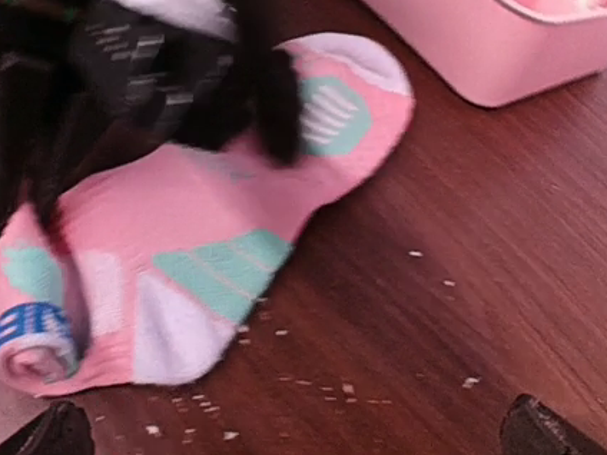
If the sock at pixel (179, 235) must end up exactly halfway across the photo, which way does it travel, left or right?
right
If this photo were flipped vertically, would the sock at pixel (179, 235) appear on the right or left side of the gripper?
left
